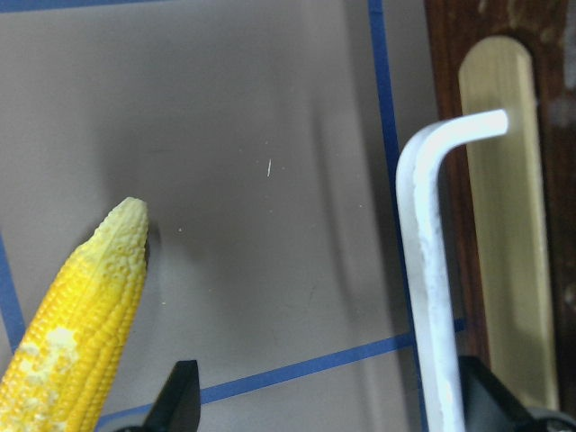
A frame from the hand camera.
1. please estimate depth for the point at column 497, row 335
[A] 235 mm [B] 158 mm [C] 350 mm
[B]
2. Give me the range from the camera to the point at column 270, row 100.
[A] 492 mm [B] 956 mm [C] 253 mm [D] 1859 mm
[C]
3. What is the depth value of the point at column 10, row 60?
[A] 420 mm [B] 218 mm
[B]
